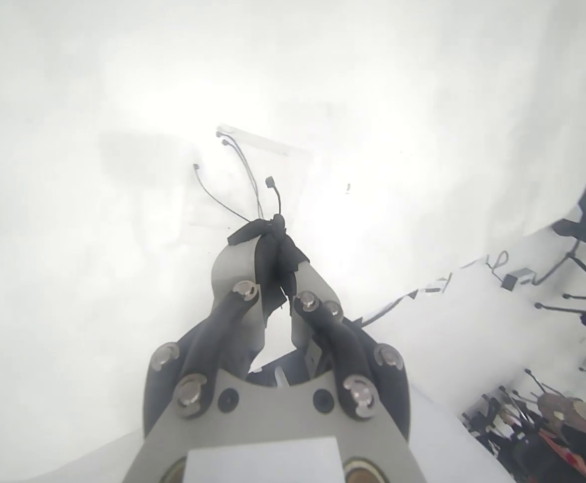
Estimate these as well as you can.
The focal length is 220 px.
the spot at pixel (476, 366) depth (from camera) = 253.3 centimetres
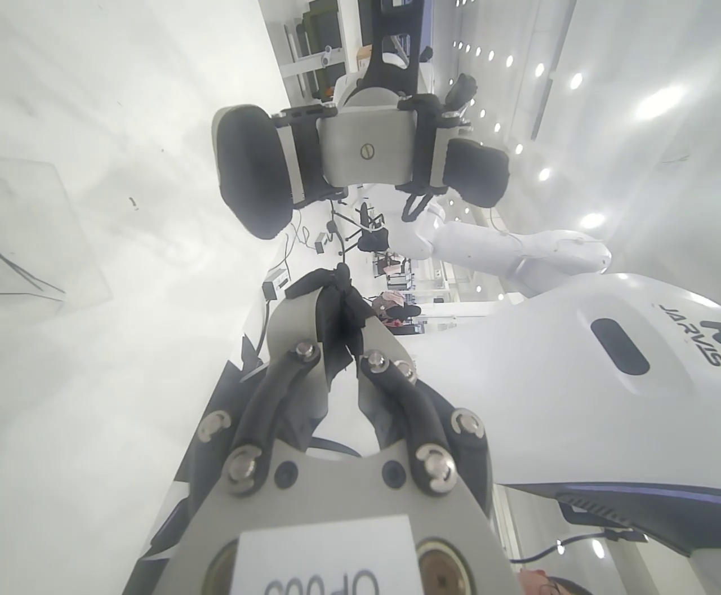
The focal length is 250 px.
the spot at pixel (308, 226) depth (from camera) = 244.6 centimetres
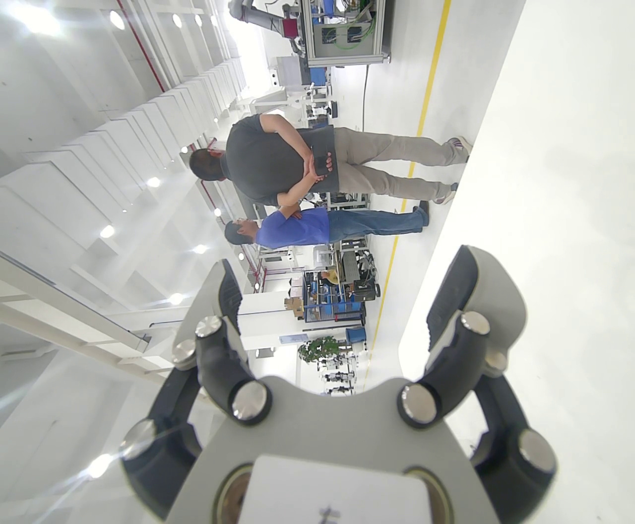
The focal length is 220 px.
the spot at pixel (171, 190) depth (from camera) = 380.1 centimetres
